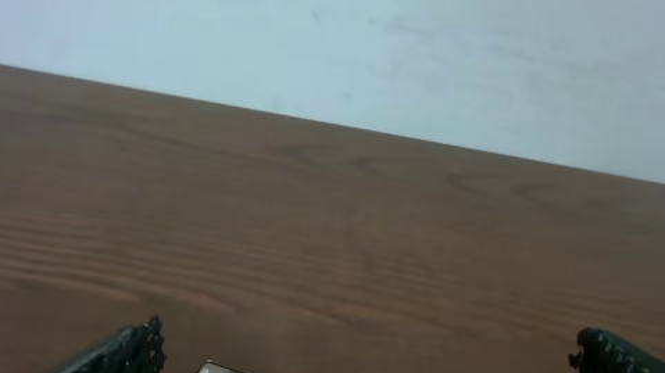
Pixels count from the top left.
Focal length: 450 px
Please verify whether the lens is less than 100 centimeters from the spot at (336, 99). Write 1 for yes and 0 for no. 1
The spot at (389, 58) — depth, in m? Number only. 0.566
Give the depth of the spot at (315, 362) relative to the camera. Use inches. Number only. 11.3
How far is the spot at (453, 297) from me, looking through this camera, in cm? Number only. 35.9
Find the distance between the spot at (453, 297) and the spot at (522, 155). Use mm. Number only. 360
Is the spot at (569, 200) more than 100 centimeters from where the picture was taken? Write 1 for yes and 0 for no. 0
